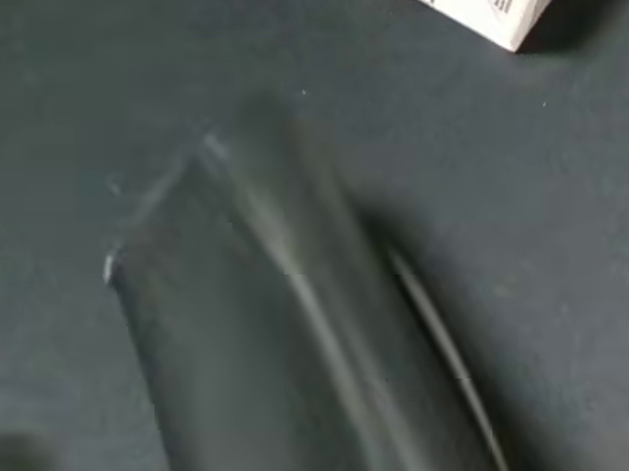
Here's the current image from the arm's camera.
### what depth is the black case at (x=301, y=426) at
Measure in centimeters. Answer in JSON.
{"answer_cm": 23.6}

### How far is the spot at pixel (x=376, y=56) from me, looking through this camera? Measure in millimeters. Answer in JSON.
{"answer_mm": 289}

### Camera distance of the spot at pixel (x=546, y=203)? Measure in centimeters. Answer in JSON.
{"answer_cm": 26.8}

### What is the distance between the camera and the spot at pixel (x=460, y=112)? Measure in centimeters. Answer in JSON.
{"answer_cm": 28.0}

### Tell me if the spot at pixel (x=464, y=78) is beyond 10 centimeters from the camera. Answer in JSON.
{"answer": true}

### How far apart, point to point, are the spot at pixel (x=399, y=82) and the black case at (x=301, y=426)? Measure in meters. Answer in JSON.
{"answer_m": 0.106}

